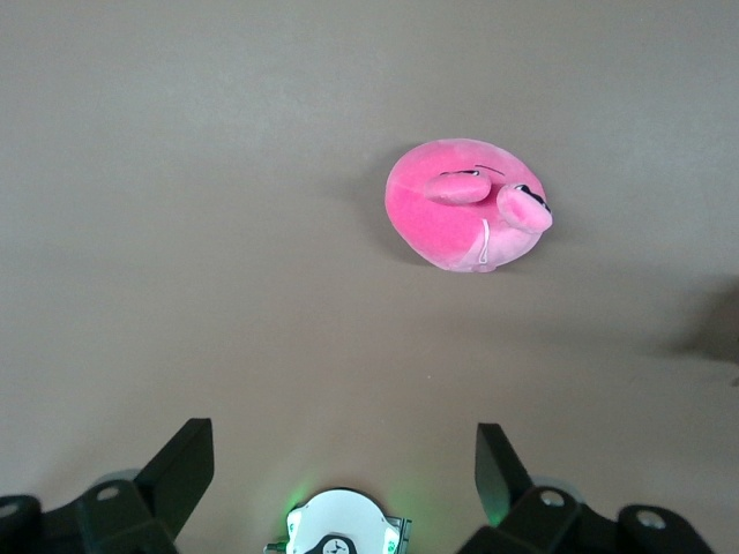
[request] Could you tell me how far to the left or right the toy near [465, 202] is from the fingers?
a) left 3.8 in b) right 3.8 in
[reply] b
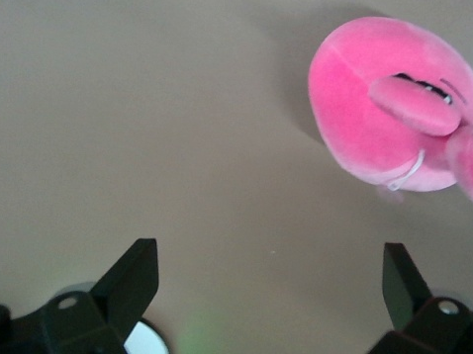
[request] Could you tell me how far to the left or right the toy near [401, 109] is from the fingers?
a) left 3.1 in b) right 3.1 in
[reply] b
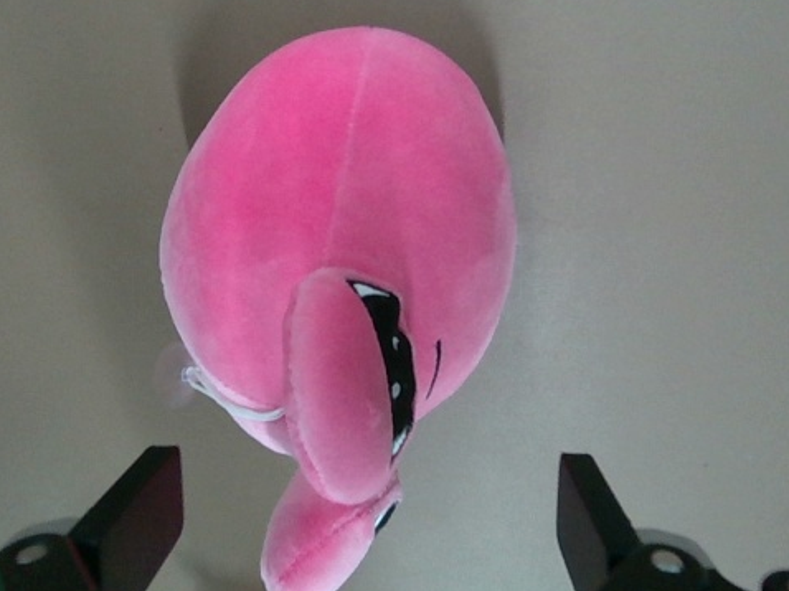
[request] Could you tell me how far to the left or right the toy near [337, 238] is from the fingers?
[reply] left 0.5 in
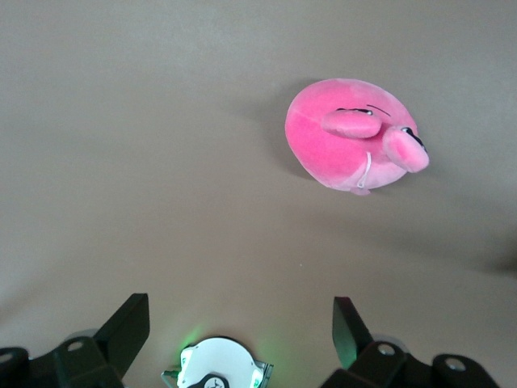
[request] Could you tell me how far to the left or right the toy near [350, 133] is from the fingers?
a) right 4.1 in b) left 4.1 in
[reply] a
